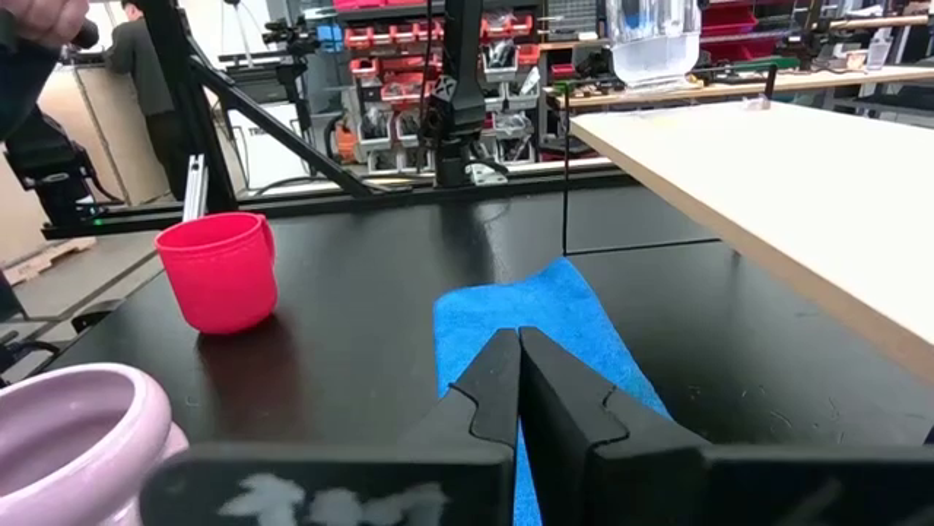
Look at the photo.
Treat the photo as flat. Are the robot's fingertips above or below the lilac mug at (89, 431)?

above

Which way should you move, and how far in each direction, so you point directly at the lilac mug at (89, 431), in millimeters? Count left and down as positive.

184, 90

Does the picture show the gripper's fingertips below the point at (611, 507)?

no

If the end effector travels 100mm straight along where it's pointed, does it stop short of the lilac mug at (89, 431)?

no

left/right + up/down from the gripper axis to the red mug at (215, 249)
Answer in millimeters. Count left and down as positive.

218, 66

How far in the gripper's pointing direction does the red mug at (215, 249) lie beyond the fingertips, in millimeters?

266

